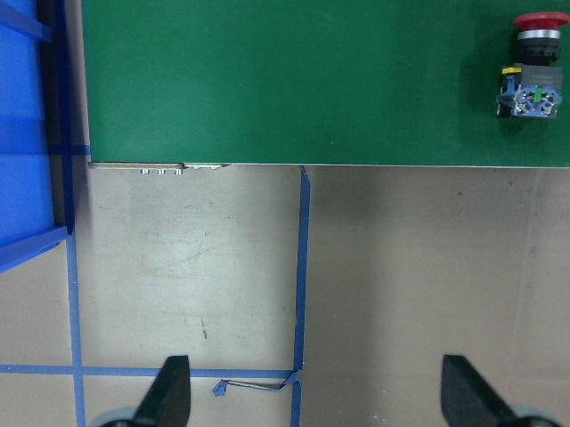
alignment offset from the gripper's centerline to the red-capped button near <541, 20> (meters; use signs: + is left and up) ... [-0.183, 0.190]
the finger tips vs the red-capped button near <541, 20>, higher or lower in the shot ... lower
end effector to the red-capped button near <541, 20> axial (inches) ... 7.2
